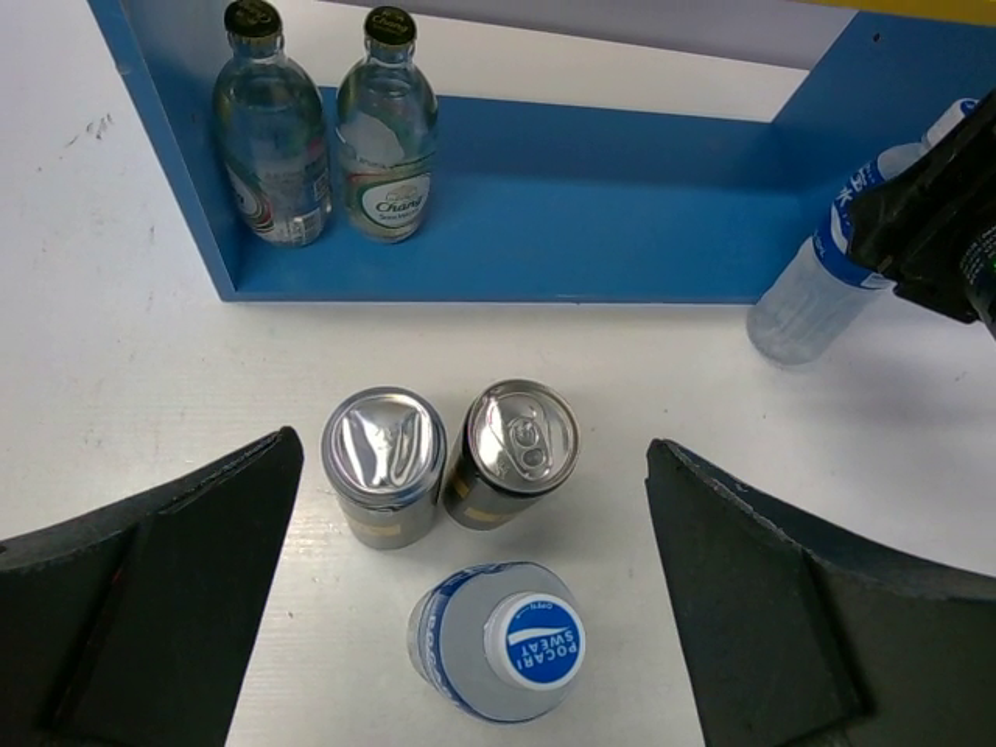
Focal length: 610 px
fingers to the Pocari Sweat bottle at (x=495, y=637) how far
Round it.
3 inches
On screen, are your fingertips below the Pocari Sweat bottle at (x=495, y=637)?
no
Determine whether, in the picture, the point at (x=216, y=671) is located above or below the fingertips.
below
